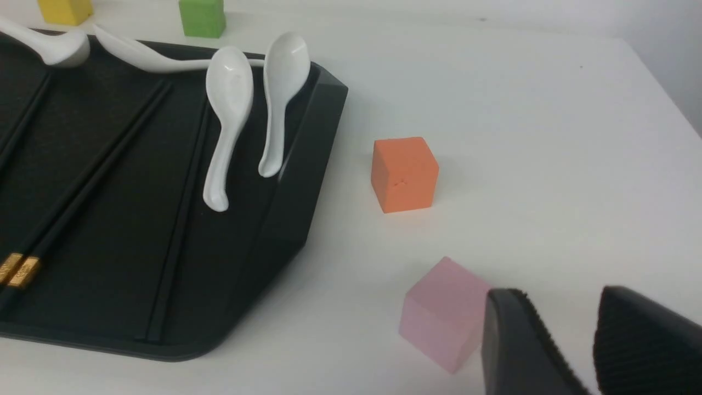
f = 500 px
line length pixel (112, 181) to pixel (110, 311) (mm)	117
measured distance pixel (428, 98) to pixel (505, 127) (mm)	77
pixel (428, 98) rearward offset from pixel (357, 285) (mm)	165
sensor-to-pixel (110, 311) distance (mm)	272
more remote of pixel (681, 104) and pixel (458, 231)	pixel (681, 104)
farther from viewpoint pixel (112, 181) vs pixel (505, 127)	pixel (505, 127)
